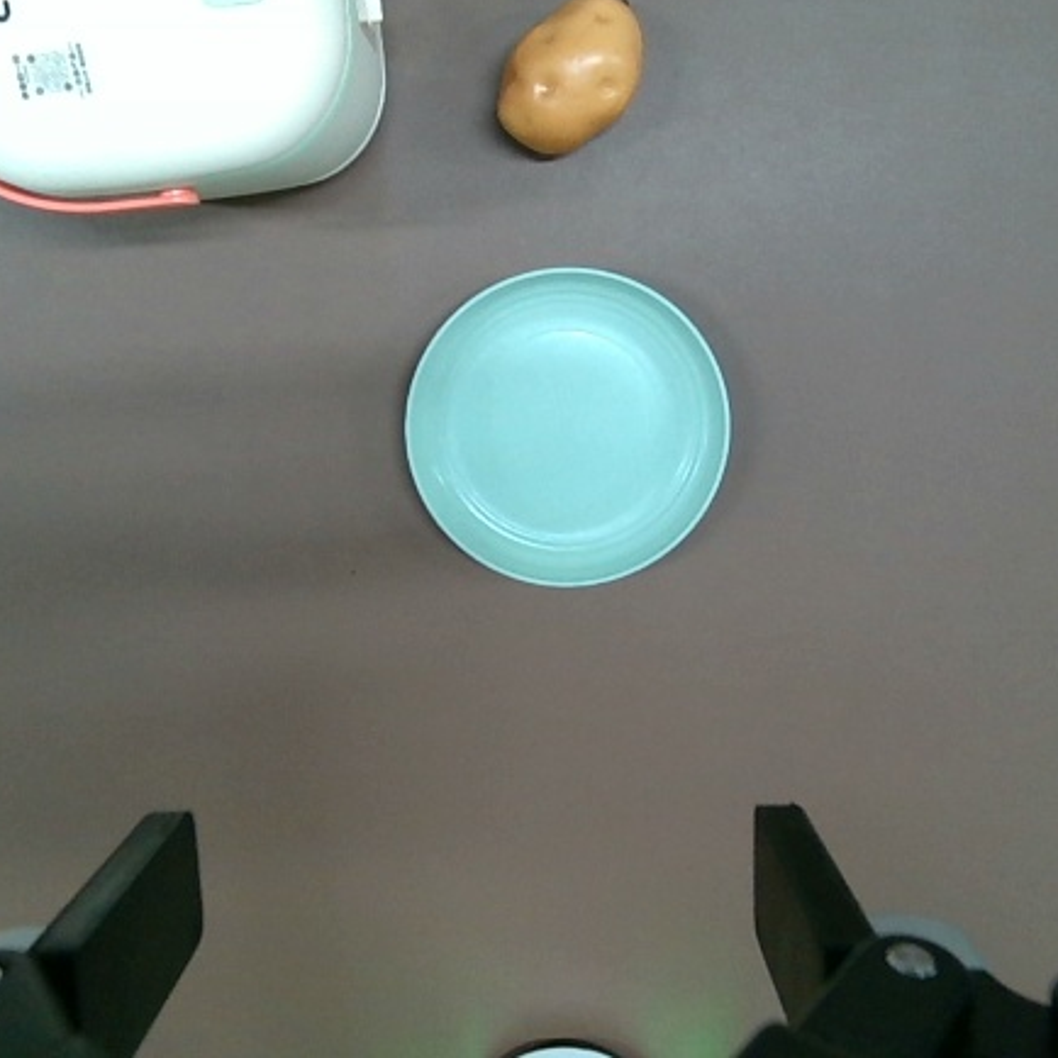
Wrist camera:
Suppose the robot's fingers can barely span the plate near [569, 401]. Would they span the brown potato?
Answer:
yes
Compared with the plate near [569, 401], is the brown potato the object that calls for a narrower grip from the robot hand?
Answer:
yes
